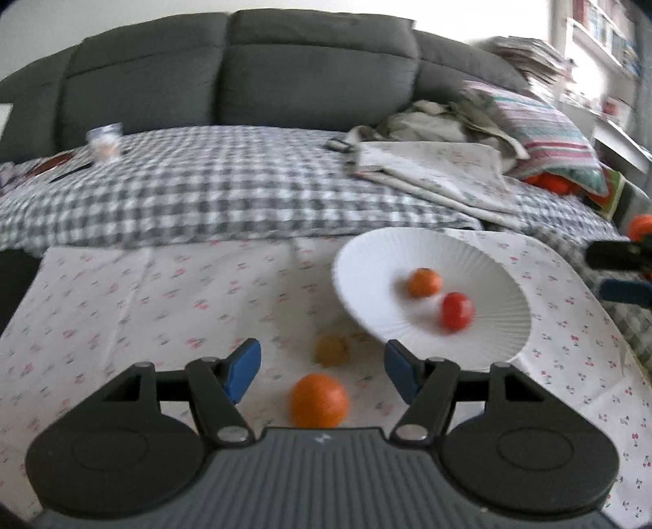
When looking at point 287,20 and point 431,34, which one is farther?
point 431,34

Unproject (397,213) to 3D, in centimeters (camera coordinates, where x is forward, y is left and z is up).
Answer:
(41.9, -10.8, 8.5)

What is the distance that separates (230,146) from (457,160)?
0.46m

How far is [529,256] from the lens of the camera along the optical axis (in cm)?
38.9

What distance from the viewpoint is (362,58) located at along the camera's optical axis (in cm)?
72.0

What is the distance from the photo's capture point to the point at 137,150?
1.767 ft

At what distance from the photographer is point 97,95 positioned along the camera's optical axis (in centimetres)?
62.8

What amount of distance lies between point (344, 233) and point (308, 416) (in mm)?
266

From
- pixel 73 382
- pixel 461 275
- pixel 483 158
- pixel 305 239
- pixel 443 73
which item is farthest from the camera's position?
pixel 443 73

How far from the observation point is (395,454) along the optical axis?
5.3cm

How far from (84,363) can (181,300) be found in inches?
4.94

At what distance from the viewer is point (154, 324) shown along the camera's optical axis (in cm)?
26.5

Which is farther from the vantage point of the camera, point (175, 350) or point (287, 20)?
point (287, 20)

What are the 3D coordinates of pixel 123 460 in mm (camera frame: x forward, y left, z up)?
(44, 42, -39)

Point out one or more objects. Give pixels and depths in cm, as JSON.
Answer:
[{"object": "small orange", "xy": [425, 282], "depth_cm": 30.7}, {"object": "white ribbed plate", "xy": [367, 261], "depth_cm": 32.3}, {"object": "glossy red tomato", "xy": [457, 311], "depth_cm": 26.7}, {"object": "checked blanket", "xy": [204, 187], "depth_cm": 38.3}, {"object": "cherry-print cloth", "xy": [143, 301], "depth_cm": 28.5}]

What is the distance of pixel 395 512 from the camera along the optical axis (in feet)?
0.12

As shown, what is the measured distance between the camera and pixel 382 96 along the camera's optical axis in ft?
2.47

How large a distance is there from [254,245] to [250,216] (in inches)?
1.55
